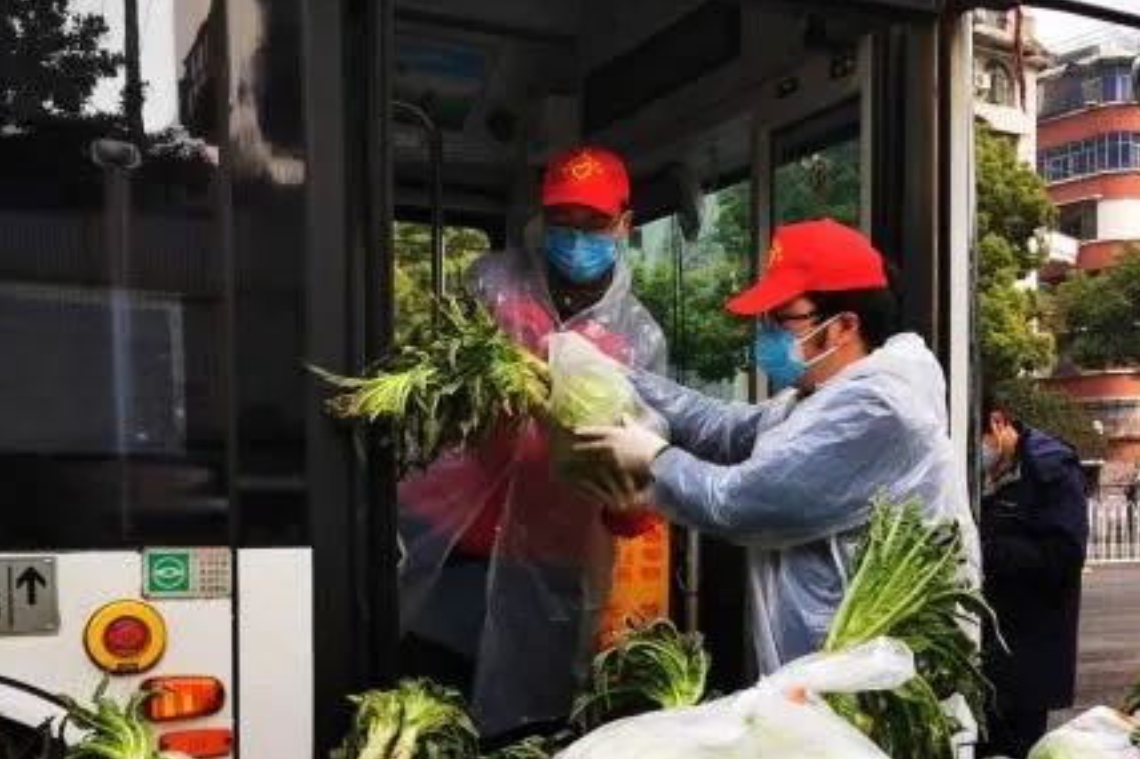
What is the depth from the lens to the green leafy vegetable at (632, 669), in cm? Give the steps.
Opposite edges: (576, 699), (711, 665)
True span across the view ~ 25.4 cm
Apparent span = sqrt((711 - 576)**2 + (699 - 665)**2) = 139 px
Focal length ~ 1460 px
Depth = focal length * true span / apparent span = 1460 * 25.4 / 139 = 266.8 cm
